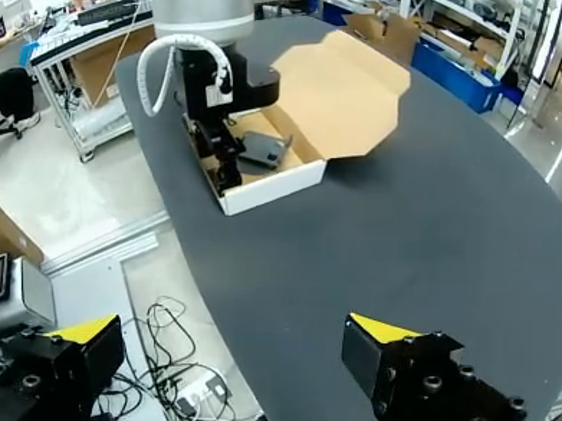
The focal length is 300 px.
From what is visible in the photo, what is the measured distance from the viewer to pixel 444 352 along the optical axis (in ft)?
0.228

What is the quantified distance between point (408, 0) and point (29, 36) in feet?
11.363

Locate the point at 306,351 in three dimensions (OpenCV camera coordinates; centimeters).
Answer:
(3.0, 14.4, 28.9)

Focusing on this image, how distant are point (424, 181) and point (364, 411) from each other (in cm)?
34.2

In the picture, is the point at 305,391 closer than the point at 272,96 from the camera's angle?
Yes

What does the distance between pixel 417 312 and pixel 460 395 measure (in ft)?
0.967

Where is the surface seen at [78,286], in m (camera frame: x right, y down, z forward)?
(-0.782, 0.301, 0.967)

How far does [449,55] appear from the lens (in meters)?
2.081

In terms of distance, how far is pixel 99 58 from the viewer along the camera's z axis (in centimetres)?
127.7

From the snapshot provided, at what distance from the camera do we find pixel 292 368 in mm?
277

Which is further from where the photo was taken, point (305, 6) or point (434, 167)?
point (305, 6)

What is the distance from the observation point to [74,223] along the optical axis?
4.040 ft

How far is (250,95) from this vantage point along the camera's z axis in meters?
0.322

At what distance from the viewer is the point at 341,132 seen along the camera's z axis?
1.374ft

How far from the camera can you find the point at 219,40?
0.244 meters

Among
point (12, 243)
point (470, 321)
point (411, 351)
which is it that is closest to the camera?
point (411, 351)

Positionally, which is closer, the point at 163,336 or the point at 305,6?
the point at 163,336

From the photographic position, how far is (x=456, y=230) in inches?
15.34

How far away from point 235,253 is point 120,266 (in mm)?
905

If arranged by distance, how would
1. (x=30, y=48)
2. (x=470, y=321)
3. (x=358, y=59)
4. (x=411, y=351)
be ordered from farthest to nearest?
(x=30, y=48) > (x=358, y=59) > (x=470, y=321) > (x=411, y=351)

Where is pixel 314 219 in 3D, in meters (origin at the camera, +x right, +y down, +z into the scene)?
(0.043, 0.011, 0.391)

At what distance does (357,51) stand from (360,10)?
2692 mm

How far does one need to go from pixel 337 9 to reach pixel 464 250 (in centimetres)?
309.9
